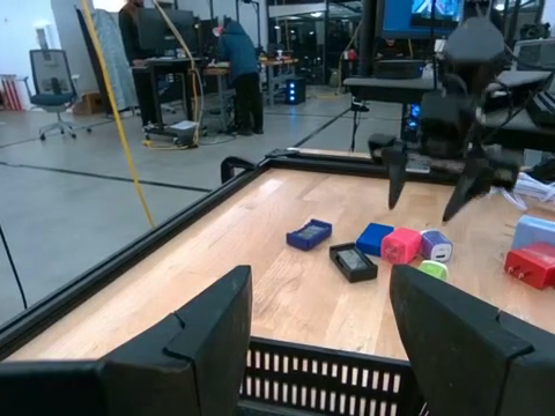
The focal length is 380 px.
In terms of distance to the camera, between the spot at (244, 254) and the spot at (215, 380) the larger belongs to the spot at (244, 254).
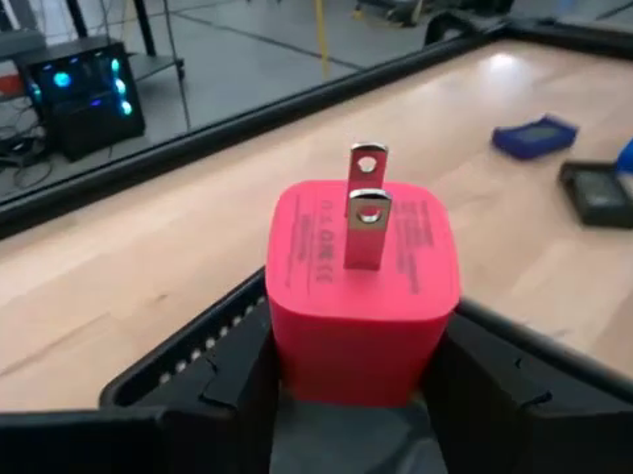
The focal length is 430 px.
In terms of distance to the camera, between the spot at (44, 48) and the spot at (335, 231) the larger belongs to the spot at (44, 48).
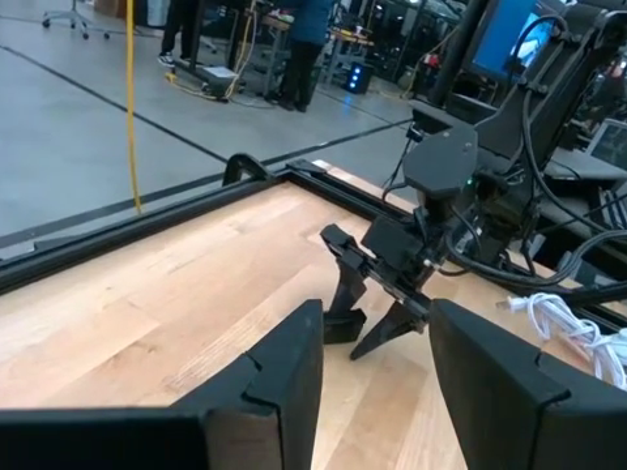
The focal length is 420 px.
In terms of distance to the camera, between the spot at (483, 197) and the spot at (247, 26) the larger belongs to the spot at (247, 26).
